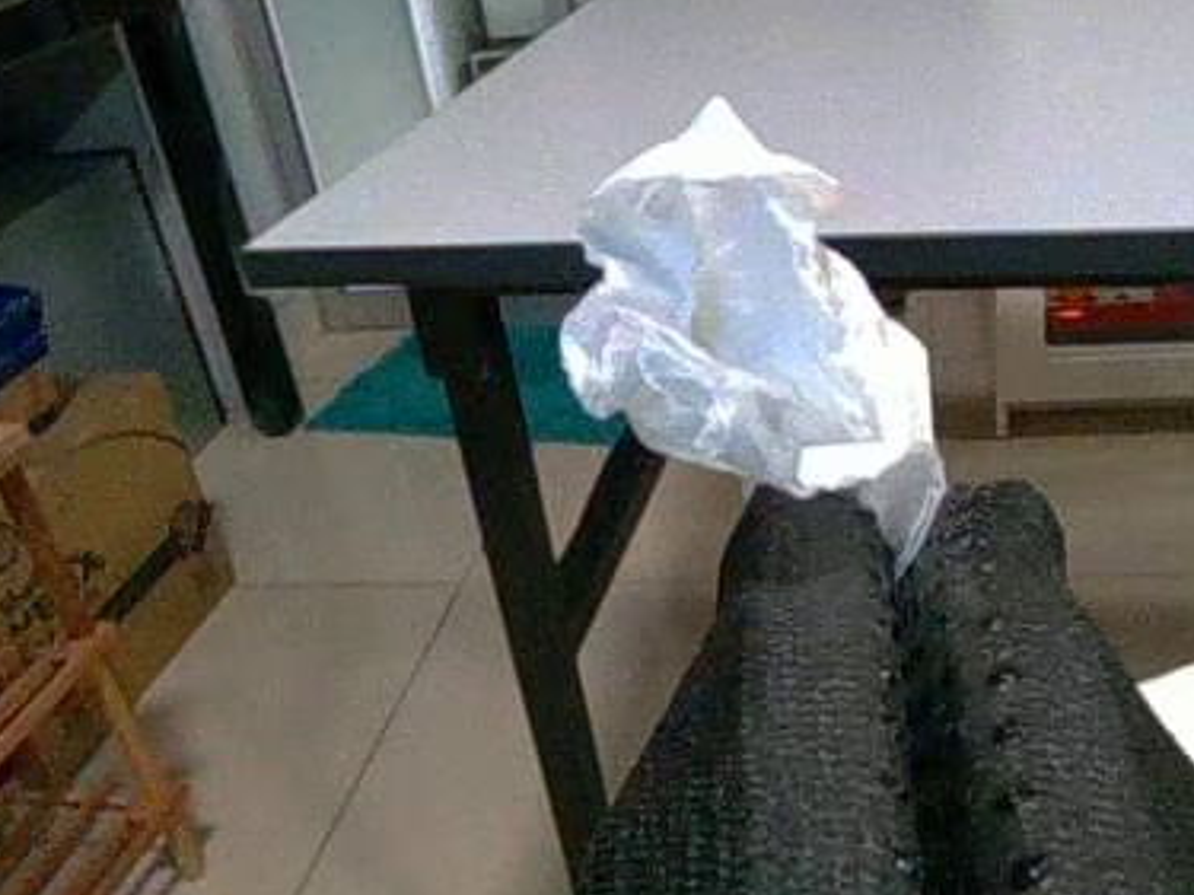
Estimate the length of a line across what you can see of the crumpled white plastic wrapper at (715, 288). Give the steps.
True span: about 3.1 cm
Edges: (581, 226), (931, 387)
Span in the image = sqrt((931 - 581)^2 + (387 - 226)^2) = 385 px
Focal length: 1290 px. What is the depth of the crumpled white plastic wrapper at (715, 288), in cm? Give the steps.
Distance = focal length * true span / span in the image = 1290 * 3.1 / 385 = 10.4 cm
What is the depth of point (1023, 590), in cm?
8.2
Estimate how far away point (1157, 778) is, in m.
0.065
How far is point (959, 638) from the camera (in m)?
0.077
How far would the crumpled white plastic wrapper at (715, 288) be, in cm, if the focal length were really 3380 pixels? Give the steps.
Distance = focal length * true span / span in the image = 3380 * 3.1 / 385 = 27.2 cm
